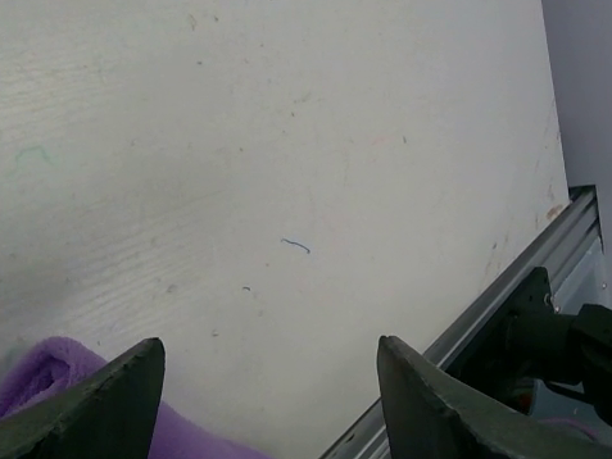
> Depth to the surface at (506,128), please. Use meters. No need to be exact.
approximately 0.50 m
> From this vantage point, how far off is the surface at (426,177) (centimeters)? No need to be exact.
approximately 40 cm
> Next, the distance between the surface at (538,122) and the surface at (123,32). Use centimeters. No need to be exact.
approximately 46 cm
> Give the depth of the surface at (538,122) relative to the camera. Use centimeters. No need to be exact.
approximately 55 cm
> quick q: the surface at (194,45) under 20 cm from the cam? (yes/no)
no
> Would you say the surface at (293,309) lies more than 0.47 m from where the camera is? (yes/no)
no
